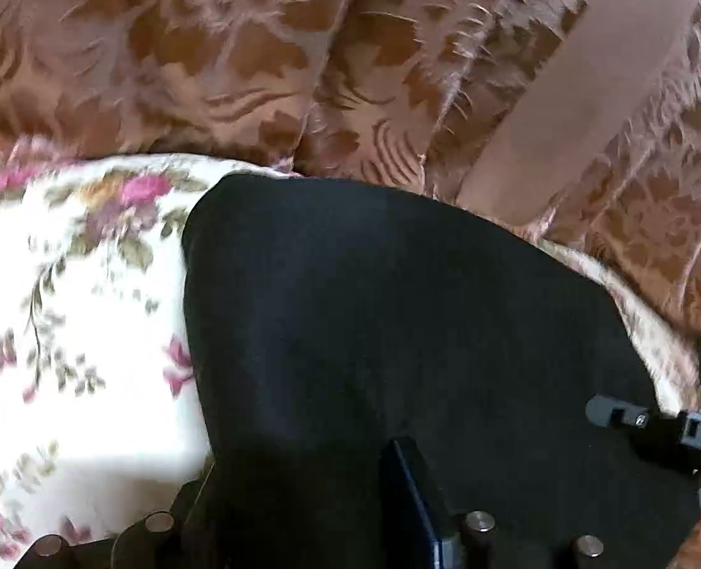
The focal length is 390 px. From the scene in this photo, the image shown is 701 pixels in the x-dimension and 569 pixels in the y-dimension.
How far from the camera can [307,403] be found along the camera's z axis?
0.354 feet

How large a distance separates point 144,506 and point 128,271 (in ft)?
0.371

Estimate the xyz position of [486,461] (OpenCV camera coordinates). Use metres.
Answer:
(0.052, 0.063, 0.126)

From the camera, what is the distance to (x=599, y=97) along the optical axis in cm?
25.8

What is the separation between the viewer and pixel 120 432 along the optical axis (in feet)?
0.392

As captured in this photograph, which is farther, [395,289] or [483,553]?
[395,289]

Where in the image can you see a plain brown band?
(597,68)

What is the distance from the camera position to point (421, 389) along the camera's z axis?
0.132 metres

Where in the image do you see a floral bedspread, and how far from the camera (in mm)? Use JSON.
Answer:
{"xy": [11, 346], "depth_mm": 118}

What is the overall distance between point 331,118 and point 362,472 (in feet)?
0.951

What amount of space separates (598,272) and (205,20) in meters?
0.562

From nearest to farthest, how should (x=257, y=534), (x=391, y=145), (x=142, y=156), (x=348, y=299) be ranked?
(x=257, y=534) < (x=348, y=299) < (x=142, y=156) < (x=391, y=145)

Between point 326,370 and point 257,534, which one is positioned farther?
point 326,370

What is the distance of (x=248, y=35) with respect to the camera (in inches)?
8.29

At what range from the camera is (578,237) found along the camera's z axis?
49.6 centimetres

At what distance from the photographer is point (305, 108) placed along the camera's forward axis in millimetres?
286

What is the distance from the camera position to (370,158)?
331 mm

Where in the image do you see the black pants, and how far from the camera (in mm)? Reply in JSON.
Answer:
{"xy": [389, 333], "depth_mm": 140}

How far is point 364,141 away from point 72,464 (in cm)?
30.7

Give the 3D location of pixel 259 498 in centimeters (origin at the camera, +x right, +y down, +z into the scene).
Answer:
(-2.3, 5.4, 8.6)
